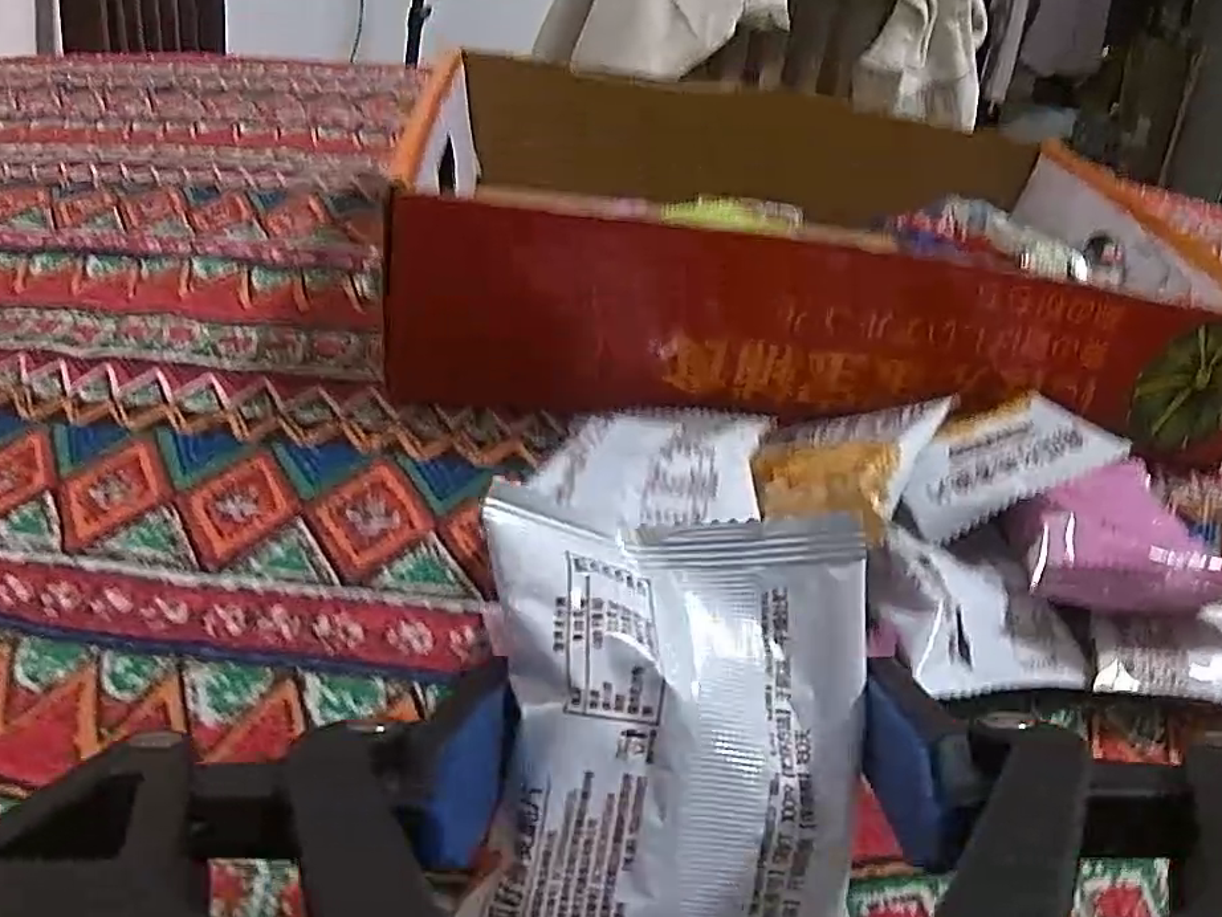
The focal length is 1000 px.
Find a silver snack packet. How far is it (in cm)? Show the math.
Position in the image: (683, 668)
Edges: (518, 715), (861, 735)
Size in the image = sqrt((861 - 518)^2 + (735 - 715)^2) = 344 px
Physical size ≈ 4.5 cm
Distance = focal length * physical size / size in the image = 1000 * 4.5 / 344 = 13.1 cm
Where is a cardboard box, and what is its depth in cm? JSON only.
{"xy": [520, 285], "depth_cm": 28.3}
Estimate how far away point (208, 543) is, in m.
0.229
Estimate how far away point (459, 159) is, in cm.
42.1
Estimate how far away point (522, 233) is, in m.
0.274
